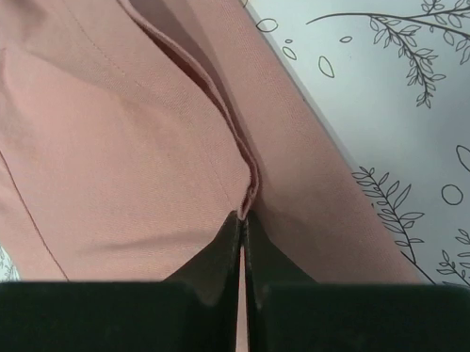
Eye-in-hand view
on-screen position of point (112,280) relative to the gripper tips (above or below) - below
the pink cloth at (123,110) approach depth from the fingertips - 5.8cm
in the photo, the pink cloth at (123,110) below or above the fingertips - above
